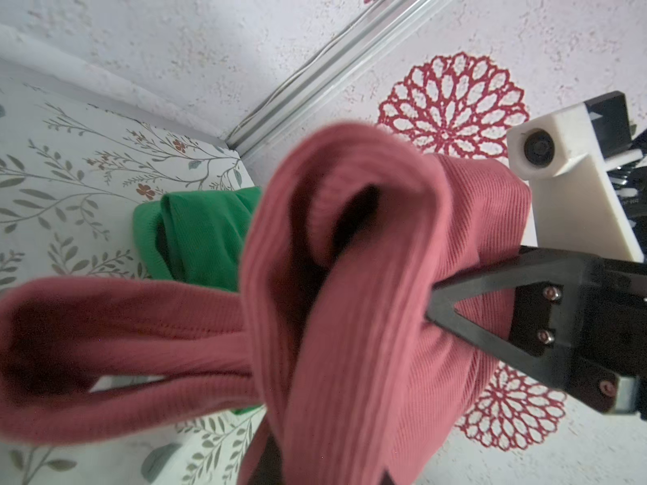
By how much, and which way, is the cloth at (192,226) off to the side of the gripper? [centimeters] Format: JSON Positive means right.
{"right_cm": -9}
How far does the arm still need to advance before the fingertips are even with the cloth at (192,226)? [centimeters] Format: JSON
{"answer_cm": 11}
